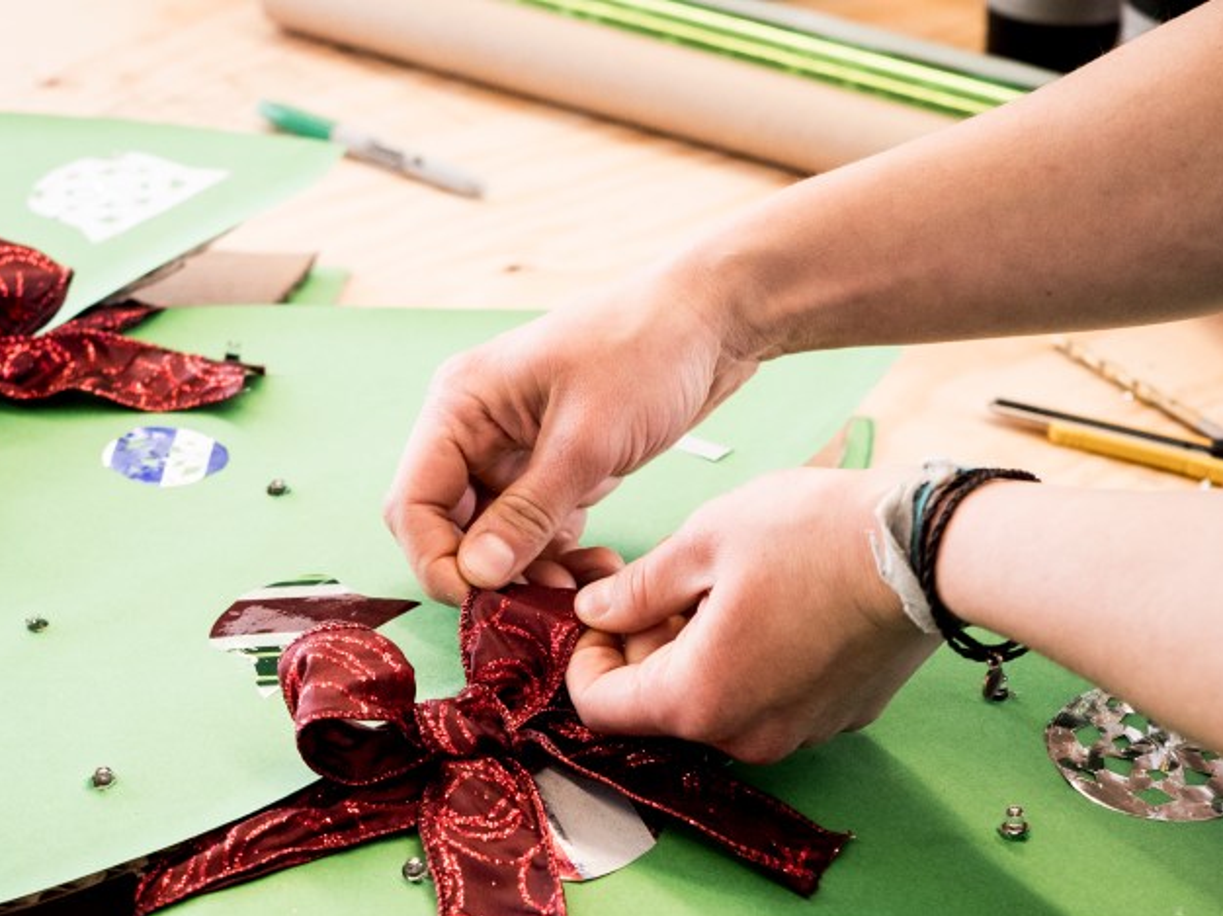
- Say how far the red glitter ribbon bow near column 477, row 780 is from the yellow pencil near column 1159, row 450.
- In the real scene, the red glitter ribbon bow near column 477, row 780 and the yellow pencil near column 1159, row 450 are separated by 34.8 centimeters, point to point.
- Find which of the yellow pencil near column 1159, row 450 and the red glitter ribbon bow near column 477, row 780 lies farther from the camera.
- Of the pair the yellow pencil near column 1159, row 450 and the red glitter ribbon bow near column 477, row 780, the one farther out is the yellow pencil.
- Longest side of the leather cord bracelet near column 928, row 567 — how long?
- At full length, the leather cord bracelet near column 928, row 567 measures close to 6.3 centimeters.
